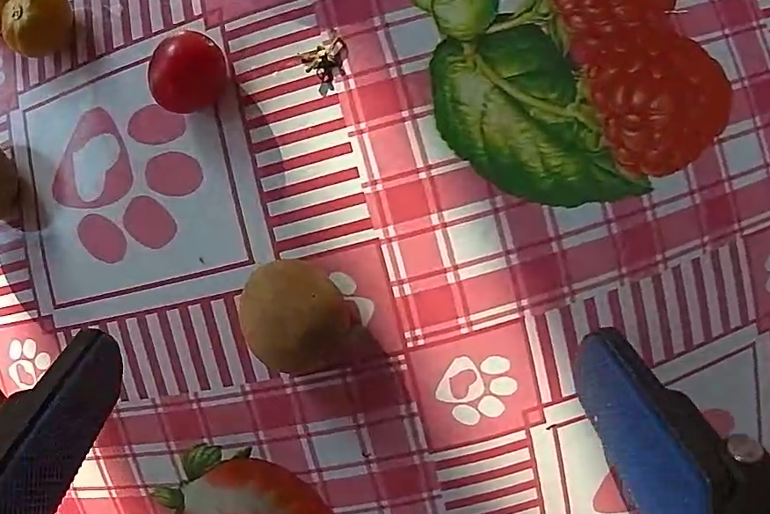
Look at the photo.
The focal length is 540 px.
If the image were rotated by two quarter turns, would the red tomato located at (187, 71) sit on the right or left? right
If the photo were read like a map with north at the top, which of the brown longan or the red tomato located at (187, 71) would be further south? the brown longan
